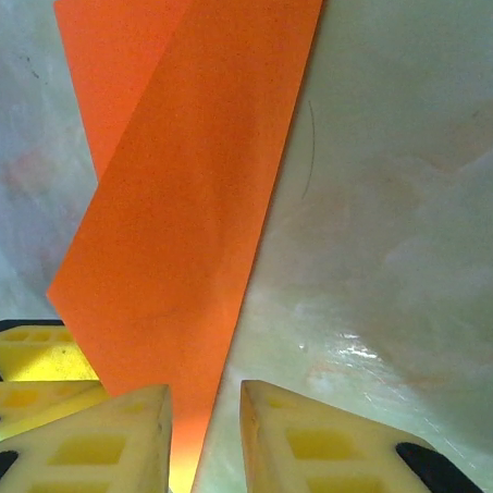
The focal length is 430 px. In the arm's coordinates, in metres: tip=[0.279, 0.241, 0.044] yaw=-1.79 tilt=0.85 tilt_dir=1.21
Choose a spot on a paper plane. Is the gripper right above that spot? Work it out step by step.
Paper plane: at (173, 193)
Going straight down, the gripper lands at: (293, 345)
Gap right in the image ≈ -0.033 m
Gap up in the image ≈ 0.039 m
Image right, in the arm's axes = (cos(yaw), sin(yaw)) = (cos(-1.79), sin(-1.79)) = (-0.217, -0.976)
Image up, in the arm's axes = (-sin(yaw), cos(yaw)) = (0.976, -0.217)
Move = gap right × image right + gap up × image up = -0.033 × (-0.217, -0.976) + 0.039 × (0.976, -0.217) = (0.045, 0.024) m
Target = tip + move = (0.279, 0.241) + (0.045, 0.024) = (0.324, 0.265) m
Distance to move = √(0.045² + 0.024²) = 0.051 m
Lined up (within 0.02 m)? 0.051 ≥ 0.02, so no
